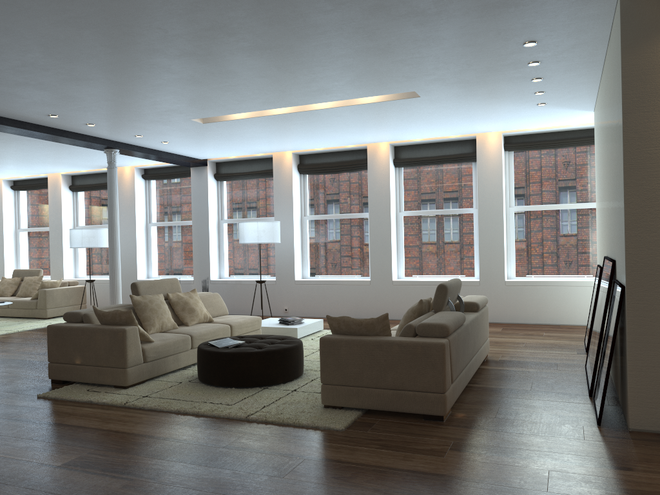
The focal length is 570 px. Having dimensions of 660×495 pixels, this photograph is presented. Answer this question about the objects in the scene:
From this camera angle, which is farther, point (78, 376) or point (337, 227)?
point (337, 227)

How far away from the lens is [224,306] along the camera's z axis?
7.82 m

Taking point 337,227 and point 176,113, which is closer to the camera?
point 176,113

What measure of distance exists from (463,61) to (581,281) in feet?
15.4

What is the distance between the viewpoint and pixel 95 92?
6.08 metres

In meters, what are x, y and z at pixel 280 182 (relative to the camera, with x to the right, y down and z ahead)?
(-0.92, -1.19, 10.52)

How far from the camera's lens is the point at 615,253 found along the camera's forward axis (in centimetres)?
471

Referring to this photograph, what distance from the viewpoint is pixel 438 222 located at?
31.9 feet

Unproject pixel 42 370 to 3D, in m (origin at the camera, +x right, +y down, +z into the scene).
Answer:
(-3.17, 1.36, 6.31)

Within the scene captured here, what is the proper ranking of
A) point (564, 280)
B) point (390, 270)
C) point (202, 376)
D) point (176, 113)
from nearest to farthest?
point (202, 376), point (176, 113), point (564, 280), point (390, 270)

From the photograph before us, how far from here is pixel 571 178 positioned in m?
8.97

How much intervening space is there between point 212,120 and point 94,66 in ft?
8.34

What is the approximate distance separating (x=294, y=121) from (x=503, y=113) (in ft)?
9.12

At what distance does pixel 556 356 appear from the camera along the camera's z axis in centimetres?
644

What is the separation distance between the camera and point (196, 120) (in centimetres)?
763

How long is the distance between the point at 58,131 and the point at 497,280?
683 cm

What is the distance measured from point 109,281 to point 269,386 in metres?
4.78

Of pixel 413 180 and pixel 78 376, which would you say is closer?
pixel 78 376

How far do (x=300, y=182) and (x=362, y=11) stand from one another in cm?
665

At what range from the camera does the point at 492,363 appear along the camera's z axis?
6.12 metres

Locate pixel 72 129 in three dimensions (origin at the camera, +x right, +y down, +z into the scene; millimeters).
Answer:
(-3583, -1637, 7953)

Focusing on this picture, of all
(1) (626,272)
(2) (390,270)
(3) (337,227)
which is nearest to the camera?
(1) (626,272)

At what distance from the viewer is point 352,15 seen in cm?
418
